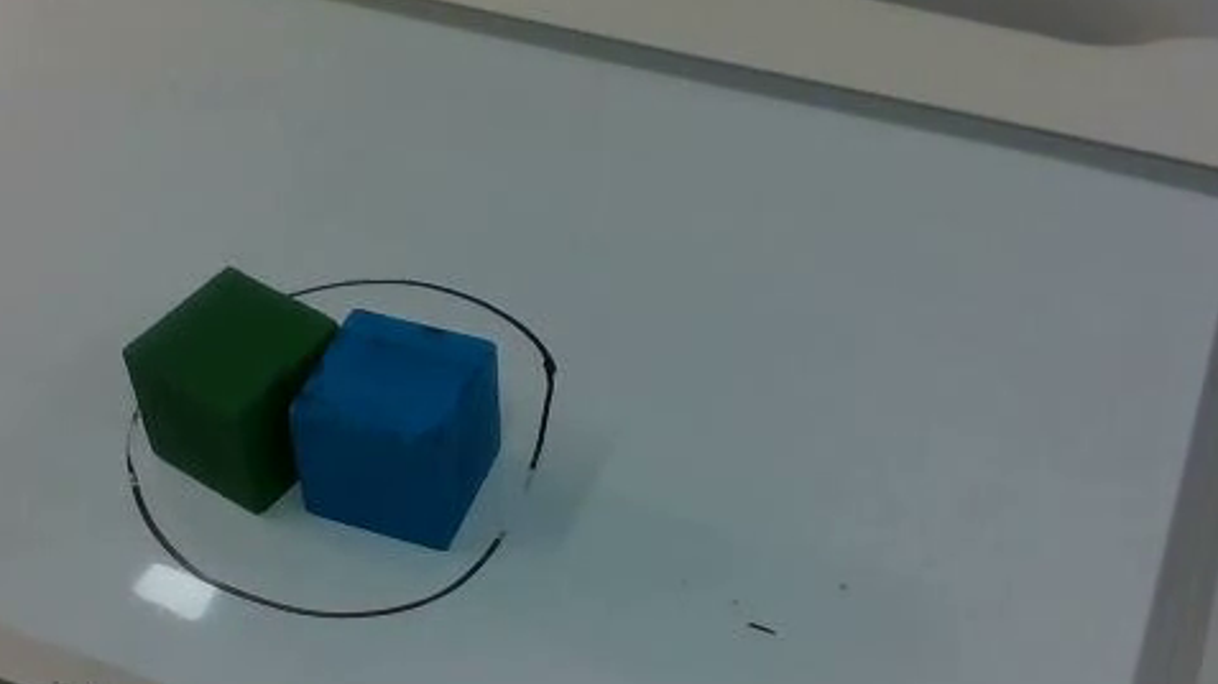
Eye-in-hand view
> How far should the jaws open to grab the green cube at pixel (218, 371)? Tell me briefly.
About 53 mm across.
